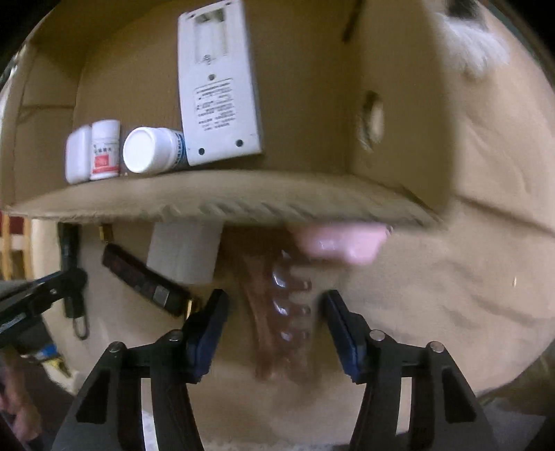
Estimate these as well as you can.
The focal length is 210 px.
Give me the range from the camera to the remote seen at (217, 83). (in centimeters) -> I'd say 9.1cm.
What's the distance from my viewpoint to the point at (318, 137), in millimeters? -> Looks like 110mm.
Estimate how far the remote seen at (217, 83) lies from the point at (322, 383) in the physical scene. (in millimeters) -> About 189mm apart.
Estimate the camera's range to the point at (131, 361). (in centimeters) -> I'd say 6.1cm.
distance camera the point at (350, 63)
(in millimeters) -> Depth: 87mm.
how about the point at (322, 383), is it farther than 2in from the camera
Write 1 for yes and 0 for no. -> 1
